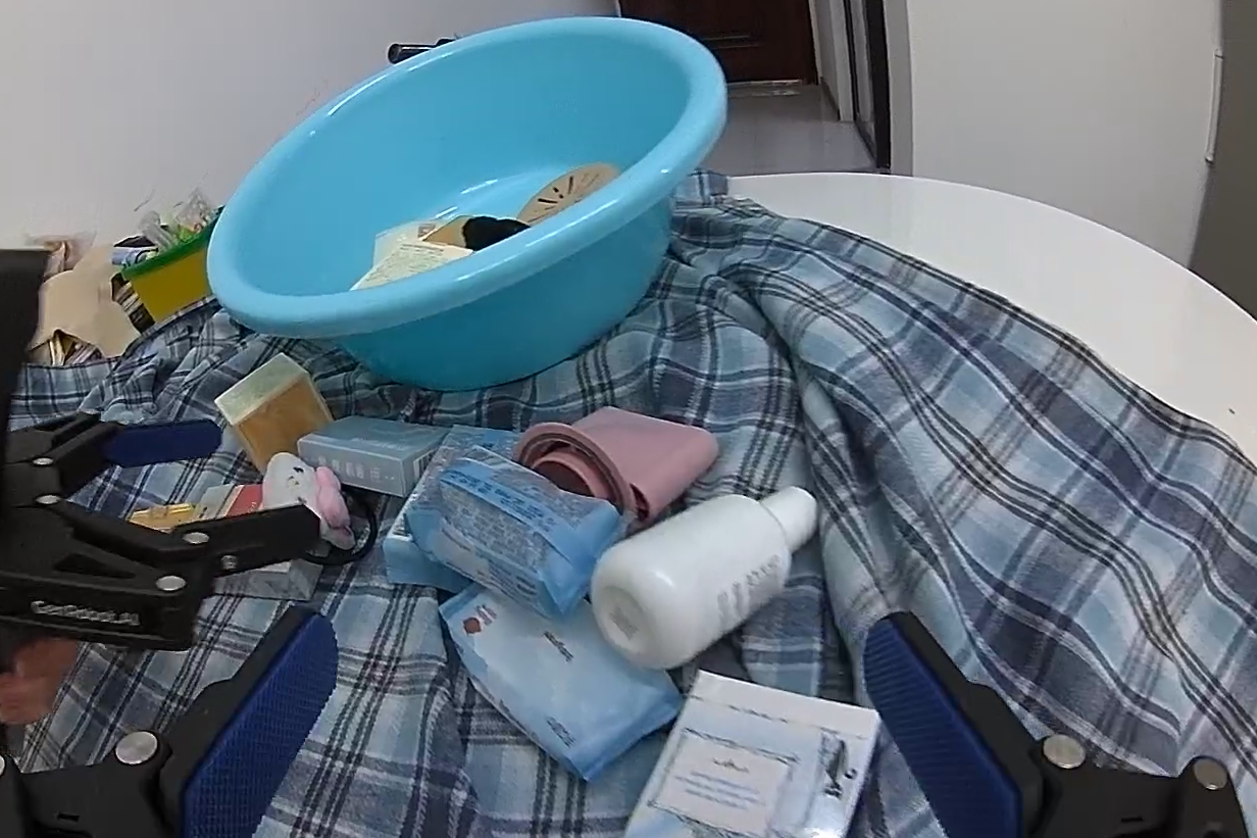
For my lab report, what is the width of the white bottle?
=> 3.7 cm.
How far are the blue packet located at [556, 678] and the white bottle located at [669, 590] from each other?
=> 5.2 cm.
Find the distance between the white bottle and the camera.
=> 16.7 cm.
Report the depth value at the blue packet located at [556, 678].
=> 18.9 cm.
